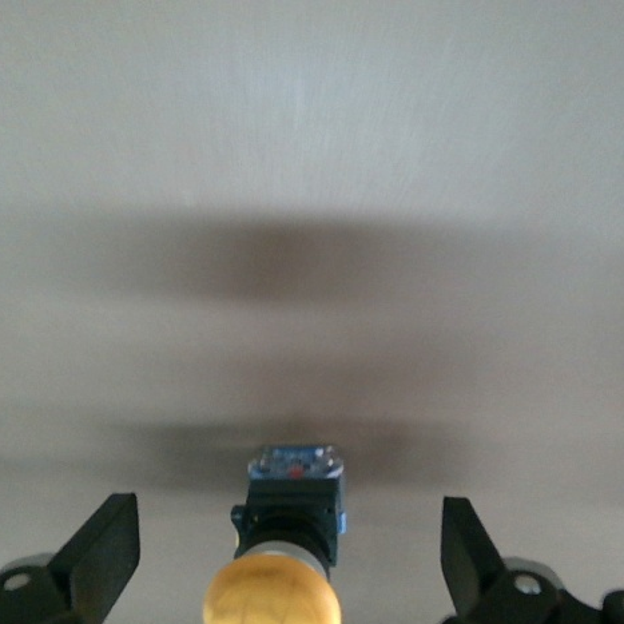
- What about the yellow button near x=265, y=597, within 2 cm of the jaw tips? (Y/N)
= N
